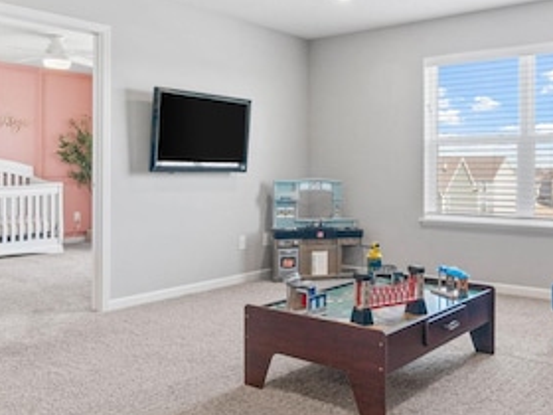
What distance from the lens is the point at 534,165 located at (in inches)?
190

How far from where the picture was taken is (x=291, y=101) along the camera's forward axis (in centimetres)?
612

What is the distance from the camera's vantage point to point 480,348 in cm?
343

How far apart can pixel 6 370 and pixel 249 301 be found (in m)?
1.87

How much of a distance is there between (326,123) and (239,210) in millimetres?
1297

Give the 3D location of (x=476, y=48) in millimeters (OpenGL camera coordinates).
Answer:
(1725, 1364, -5038)

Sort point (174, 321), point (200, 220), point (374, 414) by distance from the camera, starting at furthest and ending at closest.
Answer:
point (200, 220)
point (174, 321)
point (374, 414)

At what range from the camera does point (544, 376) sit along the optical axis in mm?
3041

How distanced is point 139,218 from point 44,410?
2185 millimetres

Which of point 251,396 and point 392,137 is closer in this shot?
point 251,396

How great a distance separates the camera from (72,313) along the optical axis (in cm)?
471

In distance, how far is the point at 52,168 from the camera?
8.97 metres

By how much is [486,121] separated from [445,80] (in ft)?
1.81

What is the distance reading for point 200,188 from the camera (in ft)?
17.5

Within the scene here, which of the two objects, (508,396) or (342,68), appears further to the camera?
(342,68)

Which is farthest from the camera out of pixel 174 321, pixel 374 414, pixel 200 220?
pixel 200 220

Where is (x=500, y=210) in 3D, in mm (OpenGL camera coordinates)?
(1911, -22, -5068)

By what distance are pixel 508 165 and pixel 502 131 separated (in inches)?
11.4

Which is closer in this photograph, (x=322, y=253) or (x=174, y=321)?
(x=174, y=321)

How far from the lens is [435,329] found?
114 inches

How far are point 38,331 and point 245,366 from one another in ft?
5.95

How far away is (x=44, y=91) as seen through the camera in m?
8.94

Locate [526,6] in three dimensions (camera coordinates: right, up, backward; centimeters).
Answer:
(203, 163, -471)
